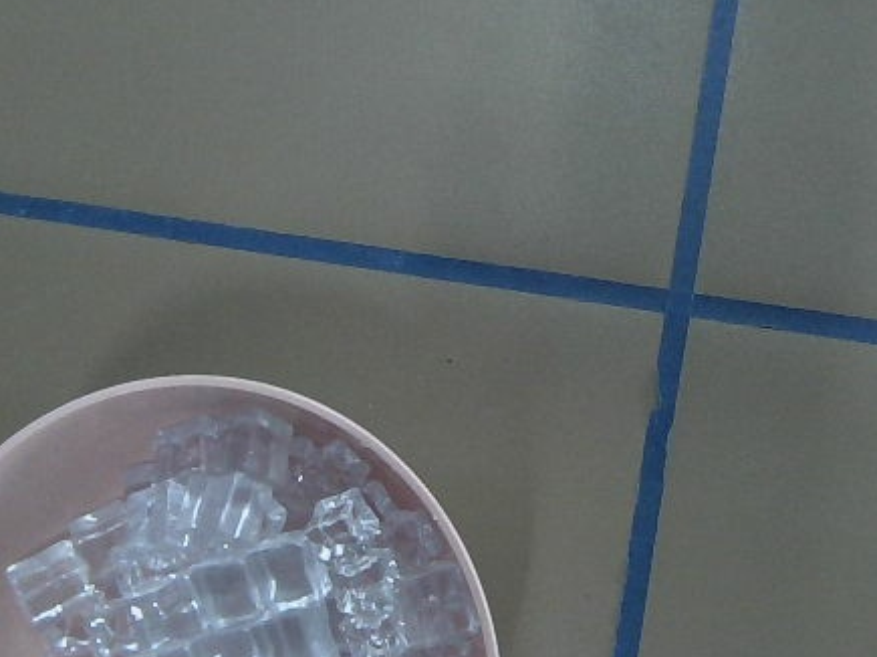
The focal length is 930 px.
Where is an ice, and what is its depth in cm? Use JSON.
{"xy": [291, 579], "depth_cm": 32.9}
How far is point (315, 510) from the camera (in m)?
0.336
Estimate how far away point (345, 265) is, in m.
0.399
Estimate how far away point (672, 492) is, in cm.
37.7
